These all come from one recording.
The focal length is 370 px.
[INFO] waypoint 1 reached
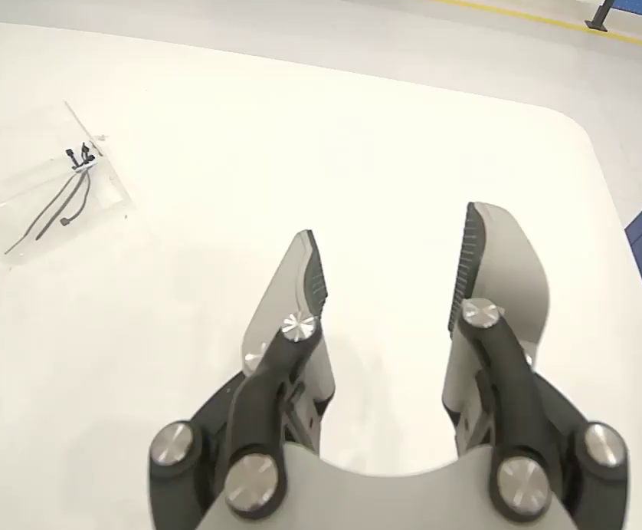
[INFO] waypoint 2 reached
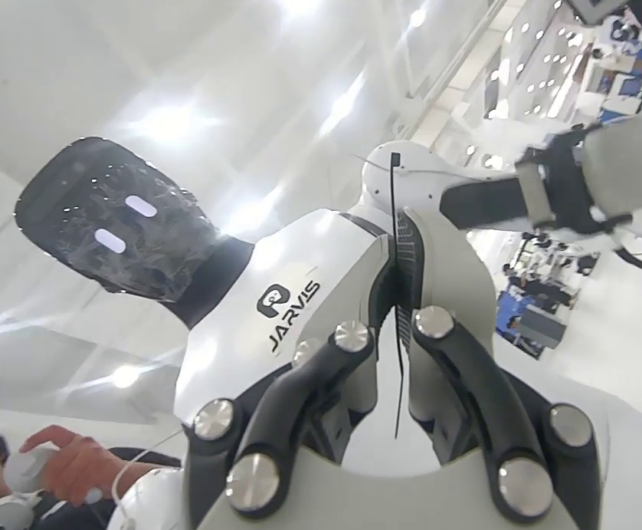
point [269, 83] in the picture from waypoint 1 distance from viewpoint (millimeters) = 400
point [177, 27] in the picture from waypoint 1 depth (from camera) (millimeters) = 1949
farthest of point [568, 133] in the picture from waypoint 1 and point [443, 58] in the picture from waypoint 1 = point [443, 58] in the picture from waypoint 1
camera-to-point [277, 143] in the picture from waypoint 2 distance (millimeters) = 4354
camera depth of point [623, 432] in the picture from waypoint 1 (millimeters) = 194
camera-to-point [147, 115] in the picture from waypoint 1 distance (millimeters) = 365
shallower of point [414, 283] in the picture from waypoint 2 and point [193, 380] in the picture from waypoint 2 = point [414, 283] in the picture from waypoint 2
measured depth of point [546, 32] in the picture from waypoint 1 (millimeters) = 2059
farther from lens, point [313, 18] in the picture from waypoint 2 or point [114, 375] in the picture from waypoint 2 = point [114, 375] in the picture from waypoint 2
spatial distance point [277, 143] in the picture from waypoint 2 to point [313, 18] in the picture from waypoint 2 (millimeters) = 1404
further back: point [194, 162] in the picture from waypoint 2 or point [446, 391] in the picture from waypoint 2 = point [194, 162] in the picture from waypoint 2
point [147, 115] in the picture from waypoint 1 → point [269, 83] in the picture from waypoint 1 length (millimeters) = 129
